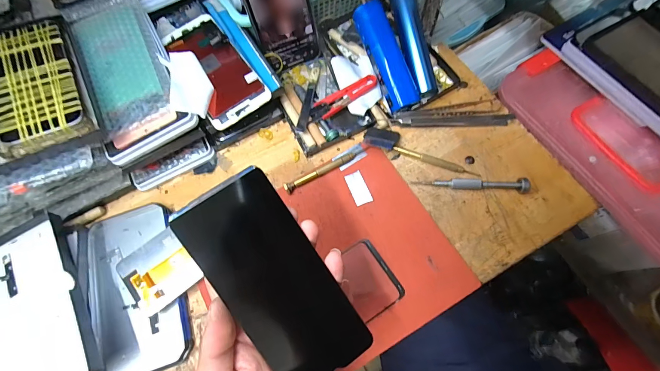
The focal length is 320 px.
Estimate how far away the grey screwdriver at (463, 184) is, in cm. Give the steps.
Opposite edges: (411, 183), (531, 183)
Physical span parallel to the image plane ≈ 13.4 cm
Apparent span = 531 - 411 = 120 px
Depth = focal length × physical span / apparent span = 320 × 13.4 / 120 = 35.7 cm
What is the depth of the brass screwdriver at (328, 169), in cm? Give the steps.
Opposite edges: (284, 190), (364, 148)
Physical span parallel to the image plane ≈ 10.5 cm
Apparent span = √((364 - 284)² + (190 - 148)²) = 90 px
Depth = focal length × physical span / apparent span = 320 × 10.5 / 90 = 37.3 cm
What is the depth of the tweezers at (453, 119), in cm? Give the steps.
Opposite edges: (392, 123), (512, 119)
Physical span parallel to the image plane ≈ 14.6 cm
Apparent span = √((512 - 392)² + (123 - 119)²) = 120 px
Depth = focal length × physical span / apparent span = 320 × 14.6 / 120 = 38.9 cm
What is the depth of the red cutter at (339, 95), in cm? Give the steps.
Opposite edges: (310, 116), (377, 79)
Physical span parallel to the image plane ≈ 9.6 cm
Apparent span = √((377 - 310)² + (116 - 79)²) = 77 px
Depth = focal length × physical span / apparent span = 320 × 9.6 / 77 = 39.9 cm
